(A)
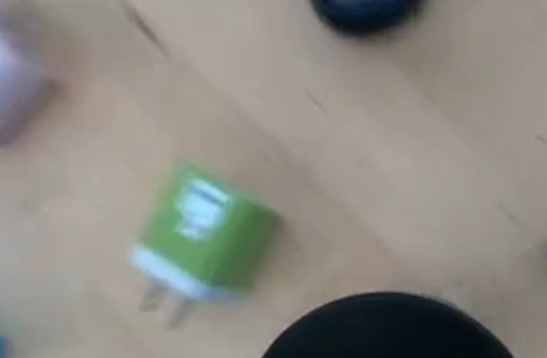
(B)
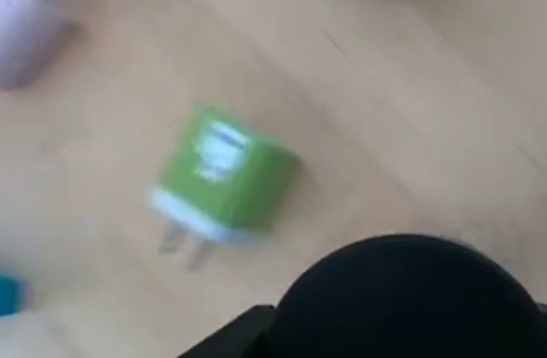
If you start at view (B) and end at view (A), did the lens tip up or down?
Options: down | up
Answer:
up
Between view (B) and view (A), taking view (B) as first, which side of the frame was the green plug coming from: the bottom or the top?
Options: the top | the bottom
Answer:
the top
